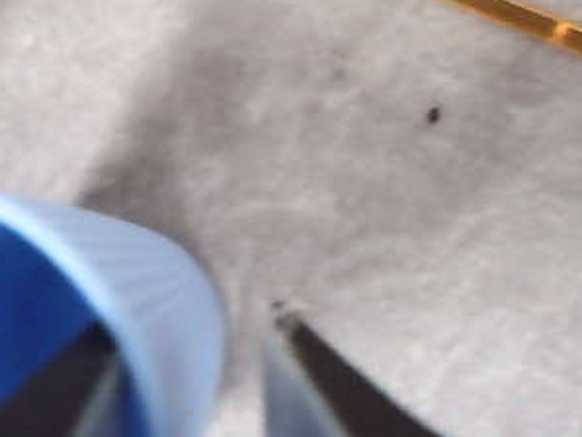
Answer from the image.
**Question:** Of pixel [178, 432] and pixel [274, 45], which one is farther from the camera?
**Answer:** Pixel [274, 45].

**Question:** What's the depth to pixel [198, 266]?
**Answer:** 8.6 in.

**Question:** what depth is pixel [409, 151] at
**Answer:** 8.3 in.

